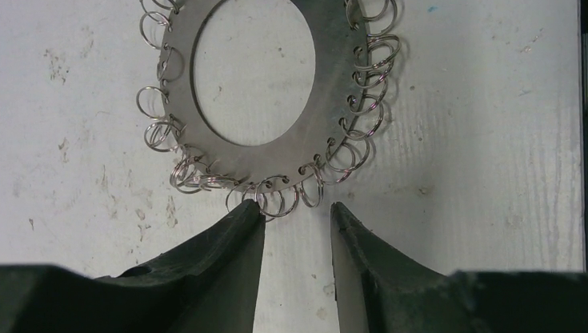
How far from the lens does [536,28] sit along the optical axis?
131mm

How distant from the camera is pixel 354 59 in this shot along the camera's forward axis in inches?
6.52

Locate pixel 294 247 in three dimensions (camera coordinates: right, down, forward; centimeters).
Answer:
(0.0, 4.5, 19.3)

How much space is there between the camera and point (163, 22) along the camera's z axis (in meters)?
0.23

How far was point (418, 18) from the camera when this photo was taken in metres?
0.15

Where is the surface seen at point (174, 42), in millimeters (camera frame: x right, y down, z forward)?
(-75, -79, 222)

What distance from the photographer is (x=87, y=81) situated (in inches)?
10.78

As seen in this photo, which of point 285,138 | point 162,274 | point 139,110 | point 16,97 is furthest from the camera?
point 16,97

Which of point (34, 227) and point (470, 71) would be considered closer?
point (470, 71)

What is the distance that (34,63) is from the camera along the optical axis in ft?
1.01

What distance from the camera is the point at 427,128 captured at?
0.504 ft

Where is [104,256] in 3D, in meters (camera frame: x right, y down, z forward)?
(-0.153, 0.073, 0.282)

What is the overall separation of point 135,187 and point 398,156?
7.51 inches

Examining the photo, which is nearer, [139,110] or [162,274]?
[162,274]

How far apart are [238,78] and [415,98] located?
0.334ft

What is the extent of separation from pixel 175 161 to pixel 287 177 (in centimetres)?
8.7

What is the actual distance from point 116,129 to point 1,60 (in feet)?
0.59

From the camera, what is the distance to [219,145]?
0.21 m

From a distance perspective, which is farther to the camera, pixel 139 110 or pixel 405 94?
pixel 139 110

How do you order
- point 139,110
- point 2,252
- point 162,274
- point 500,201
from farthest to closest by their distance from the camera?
1. point 2,252
2. point 139,110
3. point 500,201
4. point 162,274

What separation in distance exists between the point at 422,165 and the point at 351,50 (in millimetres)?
64

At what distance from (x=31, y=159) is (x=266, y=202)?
0.853 ft

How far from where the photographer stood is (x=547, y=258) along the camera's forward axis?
0.443 feet
